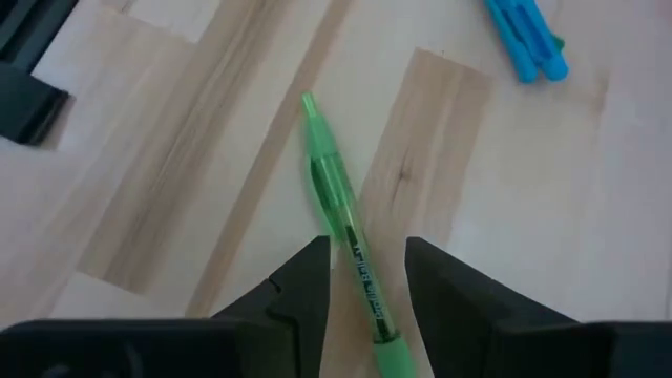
Comparing the point at (355, 257) with the point at (599, 122), the nearer to the camera is the point at (355, 257).
A string stretched from the point at (599, 122) to the green translucent pen near (341, 227) would measure 0.126 m.
The estimated depth of the point at (592, 75) from the camera is 0.156 m.
The z-distance from the camera to the green translucent pen near (341, 227) is 0.128 m.
The z-distance from the camera to the point at (617, 143) is 0.150 m.
The z-distance from the camera to the point at (321, 328) is 0.086 m.
The estimated depth of the point at (538, 144) from the camera is 0.147 m.
